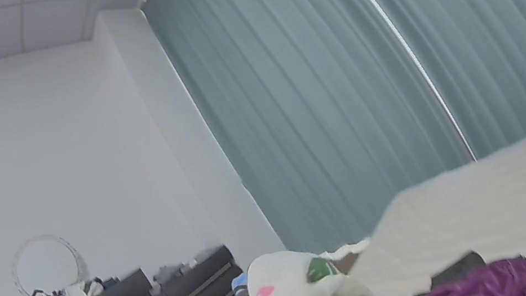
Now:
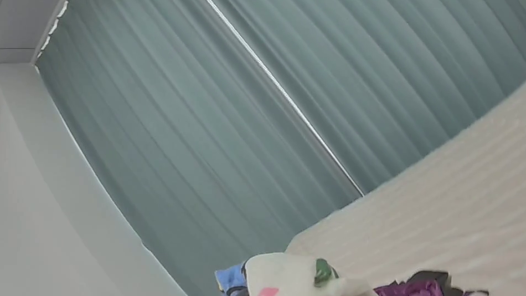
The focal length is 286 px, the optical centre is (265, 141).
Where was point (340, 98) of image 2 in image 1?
[462, 49]
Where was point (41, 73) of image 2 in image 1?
[147, 17]
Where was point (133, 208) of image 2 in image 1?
[235, 148]
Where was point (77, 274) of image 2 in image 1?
[177, 206]
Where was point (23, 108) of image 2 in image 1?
[131, 51]
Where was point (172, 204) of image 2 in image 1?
[274, 147]
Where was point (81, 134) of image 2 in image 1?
[187, 75]
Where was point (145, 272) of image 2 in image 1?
[241, 210]
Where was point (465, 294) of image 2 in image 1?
out of view
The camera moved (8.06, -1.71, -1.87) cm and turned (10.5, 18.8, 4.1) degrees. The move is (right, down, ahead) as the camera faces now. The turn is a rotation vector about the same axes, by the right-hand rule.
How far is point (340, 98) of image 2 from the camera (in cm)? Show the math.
In image 1: (462, 49)
Lens distortion: too large to triangulate
Estimated depth ≈ 147.3 cm
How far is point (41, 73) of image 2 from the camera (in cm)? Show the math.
In image 1: (147, 17)
Lens distortion: too large to triangulate
Estimated depth ≈ 228.8 cm
